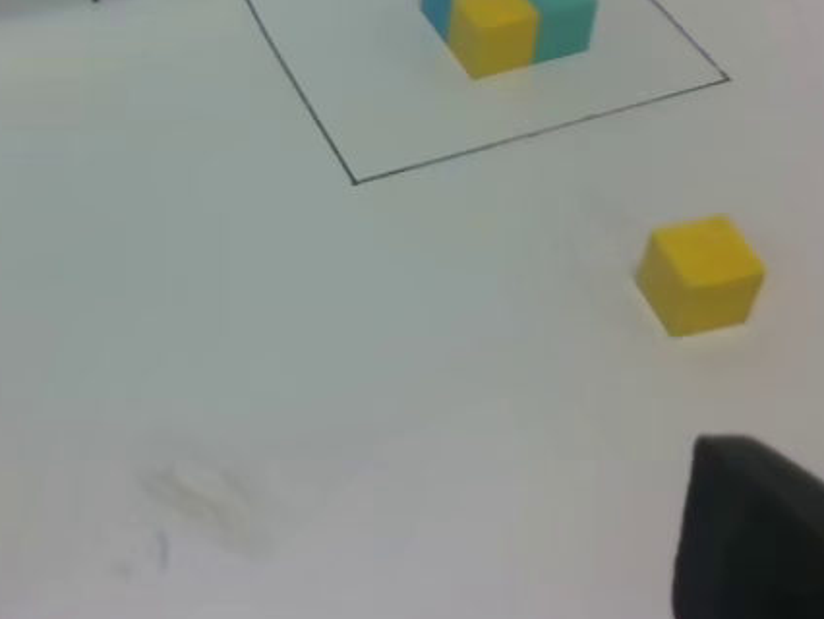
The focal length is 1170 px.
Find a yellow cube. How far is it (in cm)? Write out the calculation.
Location: (701, 277)
Edges: (687, 220), (713, 329)
Apparent size = √((713 − 687)² + (329 − 220)²) = 112 px
Real size ≈ 5.0 cm
Depth = focal length × real size / apparent size = 1170 × 5.0 / 112 = 52.2 cm
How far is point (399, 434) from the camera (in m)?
0.507
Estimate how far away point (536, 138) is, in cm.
63.1
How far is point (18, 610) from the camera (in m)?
0.462
